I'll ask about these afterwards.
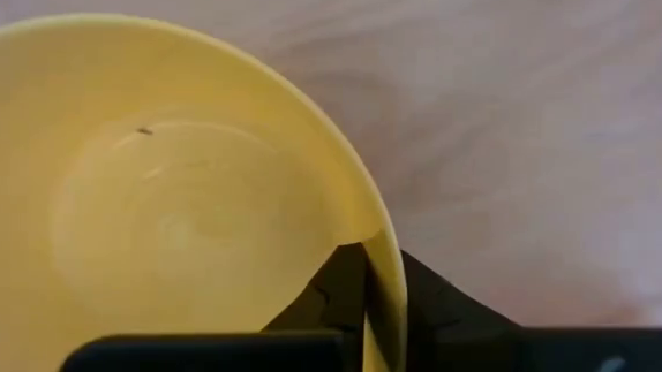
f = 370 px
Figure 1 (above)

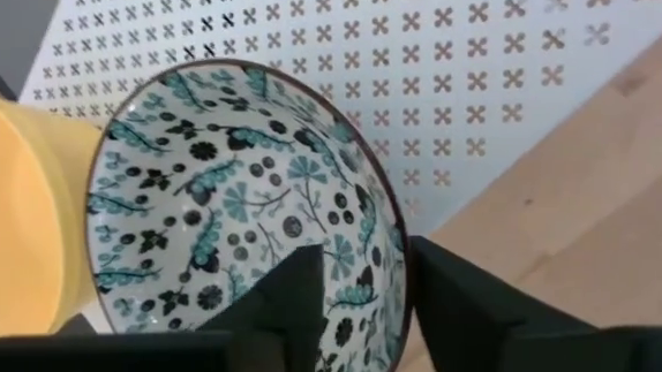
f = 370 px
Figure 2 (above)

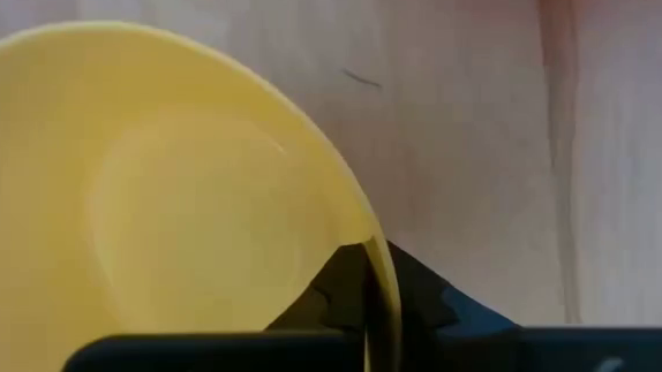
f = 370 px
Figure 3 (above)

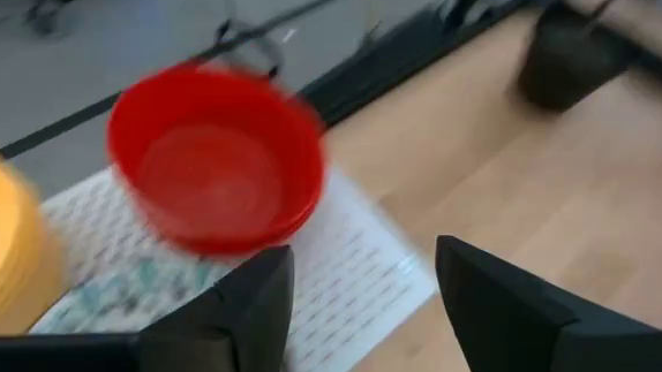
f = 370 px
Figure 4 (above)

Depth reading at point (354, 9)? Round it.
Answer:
185 cm
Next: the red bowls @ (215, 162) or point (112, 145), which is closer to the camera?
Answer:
point (112, 145)
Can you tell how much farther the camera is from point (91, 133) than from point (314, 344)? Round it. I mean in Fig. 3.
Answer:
8 cm
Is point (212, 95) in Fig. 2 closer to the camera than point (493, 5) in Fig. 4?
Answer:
yes
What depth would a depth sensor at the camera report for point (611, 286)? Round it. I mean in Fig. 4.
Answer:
39 cm
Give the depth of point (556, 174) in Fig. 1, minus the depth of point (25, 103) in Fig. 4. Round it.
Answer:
-138 cm
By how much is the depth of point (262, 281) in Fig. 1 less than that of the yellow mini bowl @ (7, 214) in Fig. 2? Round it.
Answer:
5 cm
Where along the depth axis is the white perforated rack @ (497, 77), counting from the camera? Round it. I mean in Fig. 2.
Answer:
12 cm
